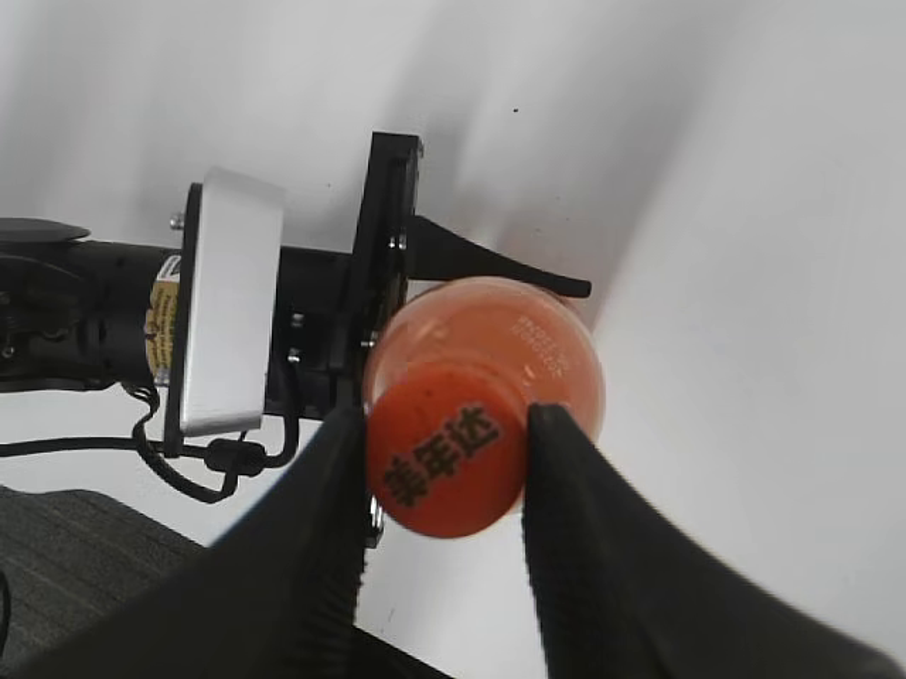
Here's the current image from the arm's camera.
left or right for the label at (162, 311) -> left
Work out how far the gripper fingertips are from the orange cap at (445, 427). Give it in metres. Roughly is fine. -> 0.01
Along the approach direction, how far is the label at (162, 311) past the fingertips in metres? Roughly is fine. -> 0.13
